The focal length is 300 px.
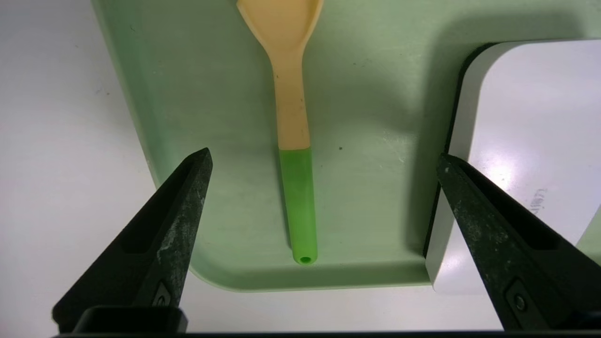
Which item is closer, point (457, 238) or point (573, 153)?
point (573, 153)

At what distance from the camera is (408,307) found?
209 mm

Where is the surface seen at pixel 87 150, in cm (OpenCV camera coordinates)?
(-10.5, -1.0, 14.9)

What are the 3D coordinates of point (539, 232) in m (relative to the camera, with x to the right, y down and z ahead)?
(0.063, 0.016, 0.079)

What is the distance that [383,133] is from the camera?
0.465 ft

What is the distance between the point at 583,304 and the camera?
6.2 centimetres

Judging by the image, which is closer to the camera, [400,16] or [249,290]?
[400,16]

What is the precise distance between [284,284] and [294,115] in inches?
4.29

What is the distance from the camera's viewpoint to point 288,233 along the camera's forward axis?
0.562 ft

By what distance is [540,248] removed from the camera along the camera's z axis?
2.99 inches

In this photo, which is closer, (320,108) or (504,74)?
(504,74)

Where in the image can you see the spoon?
(293, 141)

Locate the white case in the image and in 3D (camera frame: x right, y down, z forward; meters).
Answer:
[530,141], at (0.086, -0.011, 0.112)

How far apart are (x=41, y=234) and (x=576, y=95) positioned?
267 millimetres

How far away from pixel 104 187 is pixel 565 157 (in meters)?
0.210

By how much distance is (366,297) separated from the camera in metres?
0.203

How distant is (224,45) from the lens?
122mm

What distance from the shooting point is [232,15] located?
0.117 metres

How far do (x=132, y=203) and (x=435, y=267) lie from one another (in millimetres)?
164
